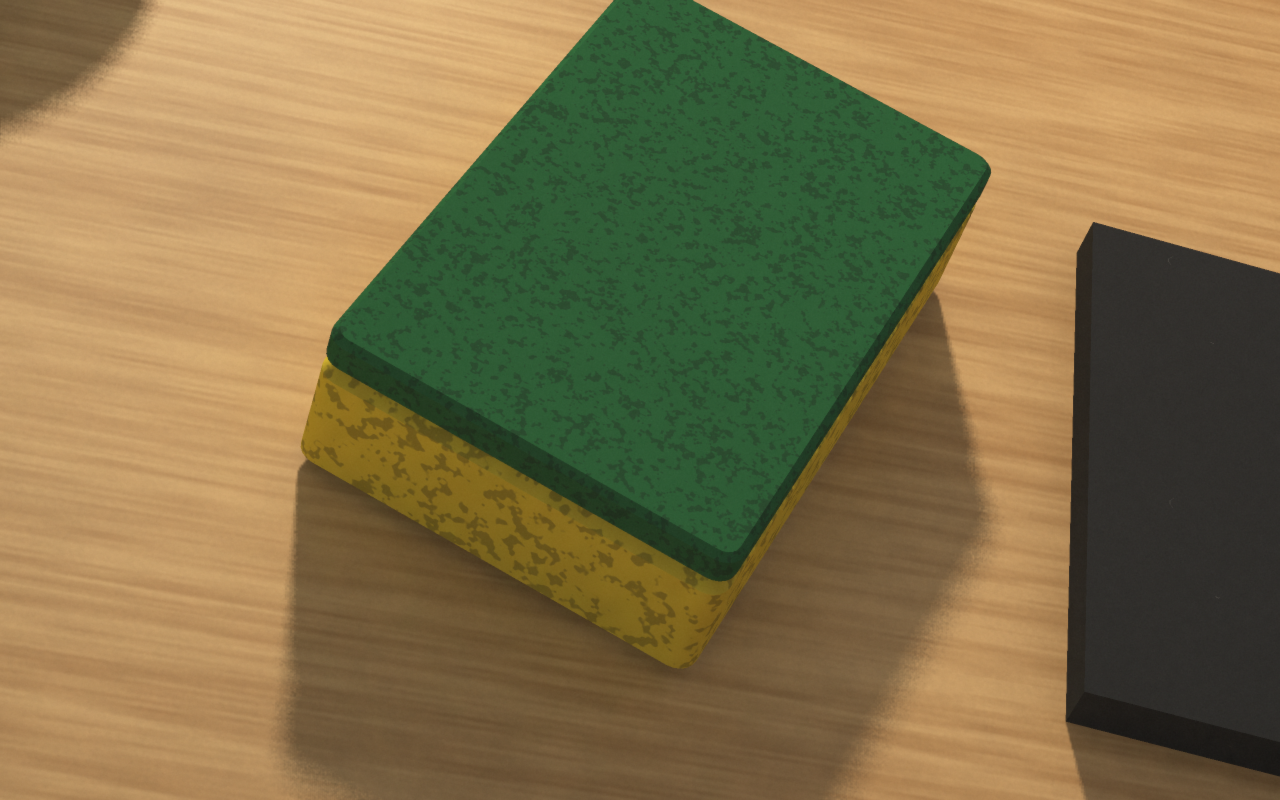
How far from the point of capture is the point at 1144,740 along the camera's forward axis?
0.426m

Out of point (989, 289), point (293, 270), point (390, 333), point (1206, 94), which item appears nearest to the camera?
point (390, 333)

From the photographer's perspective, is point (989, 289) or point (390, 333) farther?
point (989, 289)

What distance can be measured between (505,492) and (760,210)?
2.46 inches

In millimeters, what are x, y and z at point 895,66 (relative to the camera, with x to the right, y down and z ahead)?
(43, -56, 508)

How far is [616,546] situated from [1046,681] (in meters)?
0.070

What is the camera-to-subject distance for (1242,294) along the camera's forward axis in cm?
48.2

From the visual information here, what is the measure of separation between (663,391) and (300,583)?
0.055 meters

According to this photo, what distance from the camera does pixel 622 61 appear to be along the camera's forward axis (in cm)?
45.0

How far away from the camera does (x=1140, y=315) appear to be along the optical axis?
472 millimetres

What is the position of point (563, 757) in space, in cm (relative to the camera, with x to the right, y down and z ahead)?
(-1.0, 4.7, 39.9)

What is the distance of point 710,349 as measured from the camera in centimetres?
41.6

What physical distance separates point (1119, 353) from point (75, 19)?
0.551 feet

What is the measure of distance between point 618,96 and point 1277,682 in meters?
0.127

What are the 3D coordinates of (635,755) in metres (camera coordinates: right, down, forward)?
(-0.001, 0.047, 0.402)

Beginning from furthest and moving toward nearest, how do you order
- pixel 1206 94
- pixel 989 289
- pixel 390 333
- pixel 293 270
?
pixel 1206 94, pixel 989 289, pixel 293 270, pixel 390 333

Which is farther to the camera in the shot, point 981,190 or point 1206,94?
point 1206,94

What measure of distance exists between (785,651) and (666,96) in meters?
0.086

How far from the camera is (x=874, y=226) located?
44.1 centimetres

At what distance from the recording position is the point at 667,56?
1.487 feet

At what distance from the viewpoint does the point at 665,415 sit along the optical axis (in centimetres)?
40.6

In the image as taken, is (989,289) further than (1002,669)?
Yes

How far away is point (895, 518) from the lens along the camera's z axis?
44.2cm
